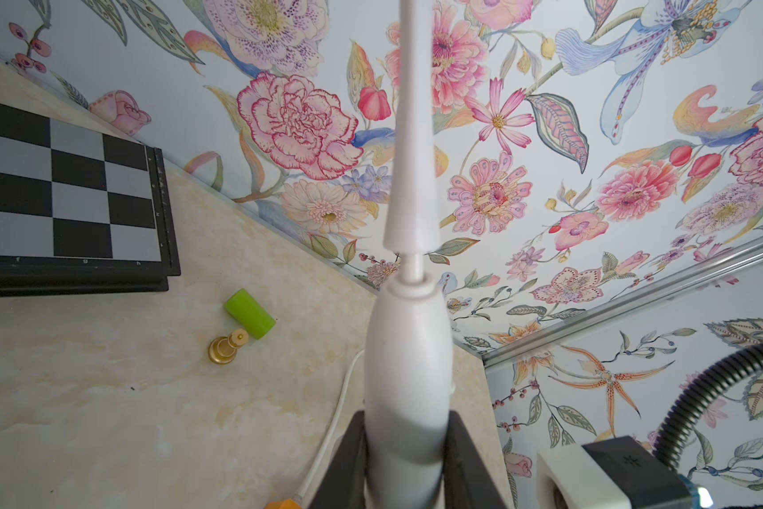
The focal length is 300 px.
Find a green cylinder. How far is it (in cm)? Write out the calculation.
Location: (253, 317)
Edge pixels: (232, 296), (267, 332)
Size in the image = sqrt((267 - 232)^2 + (332 - 296)^2) = 50 px
Physical size: about 5.7 cm
Distance = focal length * physical size / size in the image = 300 * 5.7 / 50 = 34.2 cm
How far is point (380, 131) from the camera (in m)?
0.411
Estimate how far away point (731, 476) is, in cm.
52.1
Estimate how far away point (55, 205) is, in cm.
26.1
